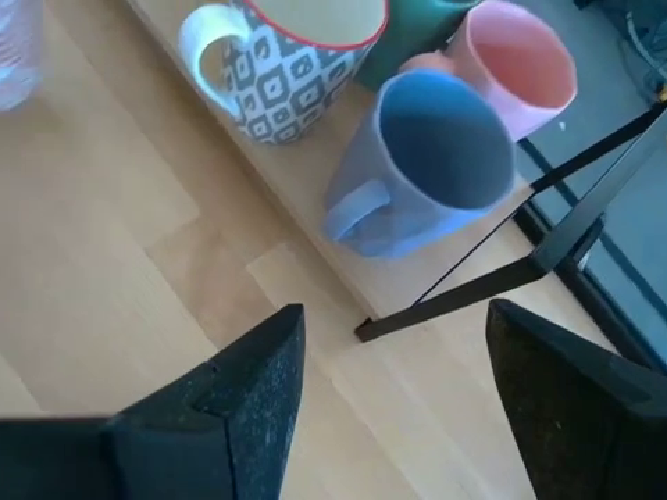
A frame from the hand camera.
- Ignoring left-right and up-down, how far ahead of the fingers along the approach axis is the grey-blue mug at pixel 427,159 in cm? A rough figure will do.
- The grey-blue mug at pixel 427,159 lies ahead of the gripper tips, along the gripper axis, by 19 cm.
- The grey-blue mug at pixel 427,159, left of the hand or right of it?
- To center on the grey-blue mug at pixel 427,159, the arm must translate right.
